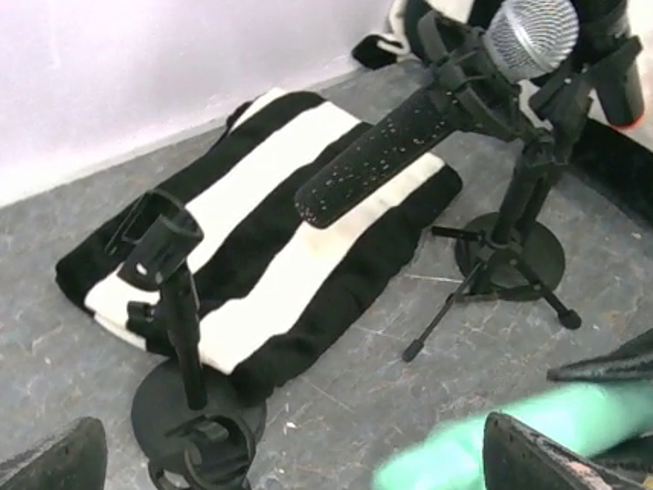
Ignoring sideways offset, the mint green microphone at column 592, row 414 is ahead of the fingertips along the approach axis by 0.070 meters.
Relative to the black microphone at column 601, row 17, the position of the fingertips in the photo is lower.
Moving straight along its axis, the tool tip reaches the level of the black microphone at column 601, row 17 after 0.370 meters.
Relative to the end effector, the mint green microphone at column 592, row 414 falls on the right.
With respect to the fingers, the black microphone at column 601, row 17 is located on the right.
